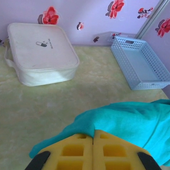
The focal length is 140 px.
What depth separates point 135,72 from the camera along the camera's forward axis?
2.108 feet

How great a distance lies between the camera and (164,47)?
31.18 inches

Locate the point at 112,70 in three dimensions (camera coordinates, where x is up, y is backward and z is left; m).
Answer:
(0.079, -0.727, -0.147)

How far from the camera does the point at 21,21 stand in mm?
573

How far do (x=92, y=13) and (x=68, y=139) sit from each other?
69.6 centimetres

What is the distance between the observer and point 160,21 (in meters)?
0.791

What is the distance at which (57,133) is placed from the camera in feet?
1.463

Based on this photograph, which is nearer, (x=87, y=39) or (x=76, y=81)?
(x=76, y=81)

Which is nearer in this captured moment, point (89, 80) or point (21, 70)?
point (21, 70)

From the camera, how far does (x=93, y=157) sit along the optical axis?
0.059 metres

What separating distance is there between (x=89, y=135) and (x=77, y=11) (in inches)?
25.79

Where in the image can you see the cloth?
(144, 120)

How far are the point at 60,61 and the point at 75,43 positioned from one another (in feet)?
0.984

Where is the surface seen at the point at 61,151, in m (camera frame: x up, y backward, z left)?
(-0.032, -0.067, 0.011)

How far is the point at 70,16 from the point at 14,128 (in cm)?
50.9

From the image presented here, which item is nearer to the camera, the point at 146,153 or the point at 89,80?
the point at 146,153

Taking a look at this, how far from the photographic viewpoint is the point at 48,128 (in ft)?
1.468

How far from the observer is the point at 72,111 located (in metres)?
0.510
